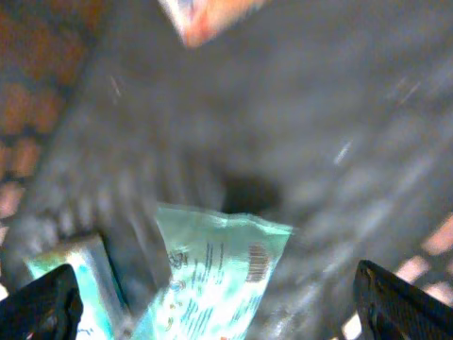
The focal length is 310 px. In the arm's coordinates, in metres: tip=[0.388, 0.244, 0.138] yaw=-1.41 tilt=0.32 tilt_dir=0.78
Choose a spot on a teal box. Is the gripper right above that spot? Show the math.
Teal box: at (90, 269)
Spot straight below the gripper: (249, 187)
Gap right in the image ≈ -0.107 m
Gap up in the image ≈ -0.059 m
Image right, in the arm's axes = (cos(yaw), sin(yaw)) = (cos(-1.41), sin(-1.41)) = (0.160, -0.987)
Image up, in the arm's axes = (-sin(yaw), cos(yaw)) = (0.987, 0.160)
Move = gap right × image right + gap up × image up = -0.107 × (0.160, -0.987) + (-0.059) × (0.987, 0.160) = (-0.075, 0.096) m
Target = tip + move = (0.388, 0.244) + (-0.075, 0.096) = (0.313, 0.340) m
Length of the move = √((-0.075)² + 0.096²) = 0.122 m
Lined up (within 0.02 m)? 0.122 ≥ 0.02, so no
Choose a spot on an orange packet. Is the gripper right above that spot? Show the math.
Orange packet: at (209, 18)
Spot straight below the gripper: (249, 187)
Gap right in the image ≈ -0.027 m
Gap up in the image ≈ 0.107 m
Image right, in the arm's axes = (cos(yaw), sin(yaw)) = (cos(-1.41), sin(-1.41)) = (0.160, -0.987)
Image up, in the arm's axes = (-sin(yaw), cos(yaw)) = (0.987, 0.160)
Move = gap right × image right + gap up × image up = -0.027 × (0.160, -0.987) + 0.107 × (0.987, 0.160) = (0.101, 0.044) m
Target = tip + move = (0.388, 0.244) + (0.101, 0.044) = (0.489, 0.288) m
Length of the move = √(0.101² + 0.044²) = 0.110 m
Lined up (within 0.02 m)? 0.110 ≥ 0.02, so no
